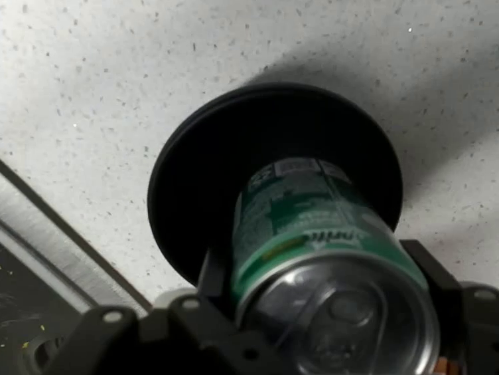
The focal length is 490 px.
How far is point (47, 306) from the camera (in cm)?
36.8
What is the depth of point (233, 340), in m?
0.101
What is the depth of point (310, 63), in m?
0.256
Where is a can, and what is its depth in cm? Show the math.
Pixel: (329, 286)
Endpoints: (232, 267), (417, 267)
Size in the image = 417 - 232 = 185 px
Actual size ≈ 5.0 cm
Distance from the camera = focal length · actual size / size in the image = 490 · 5.0 / 185 = 13.2 cm
